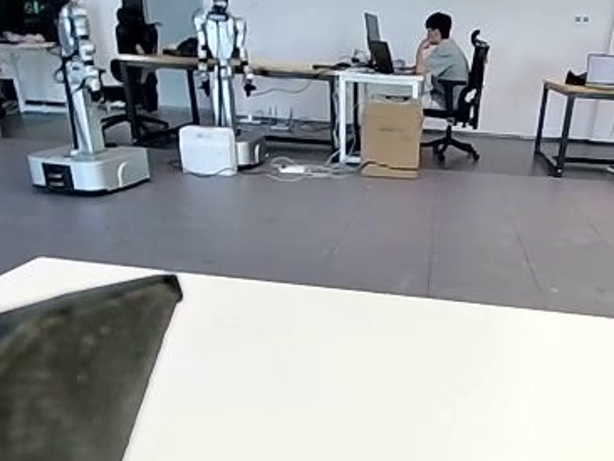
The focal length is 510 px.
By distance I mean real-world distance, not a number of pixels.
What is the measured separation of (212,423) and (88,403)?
318 mm

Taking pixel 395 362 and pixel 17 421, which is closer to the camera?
pixel 17 421

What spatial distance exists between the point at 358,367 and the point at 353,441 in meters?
0.085

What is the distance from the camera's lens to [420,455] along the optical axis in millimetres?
324

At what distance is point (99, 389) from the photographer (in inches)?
2.89

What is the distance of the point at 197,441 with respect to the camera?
13.71 inches

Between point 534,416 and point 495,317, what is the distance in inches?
5.67

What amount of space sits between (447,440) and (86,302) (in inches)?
12.57

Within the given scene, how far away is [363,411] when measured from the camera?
36.8cm

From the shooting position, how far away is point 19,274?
61.2 cm

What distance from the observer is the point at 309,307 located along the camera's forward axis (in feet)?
1.689

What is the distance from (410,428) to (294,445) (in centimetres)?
8.1

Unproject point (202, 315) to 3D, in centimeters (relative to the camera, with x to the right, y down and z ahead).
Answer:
(-9.7, 8.2, 50.3)

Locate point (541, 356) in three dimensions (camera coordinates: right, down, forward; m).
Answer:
(0.208, 0.113, 0.420)

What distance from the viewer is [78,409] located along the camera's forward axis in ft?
0.224

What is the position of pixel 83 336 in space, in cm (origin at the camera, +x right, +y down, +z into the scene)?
(-2.8, 1.4, 7.1)

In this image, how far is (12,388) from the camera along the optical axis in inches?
2.30

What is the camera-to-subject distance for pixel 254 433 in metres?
0.354

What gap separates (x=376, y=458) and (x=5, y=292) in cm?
42.5

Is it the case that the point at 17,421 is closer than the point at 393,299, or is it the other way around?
the point at 17,421
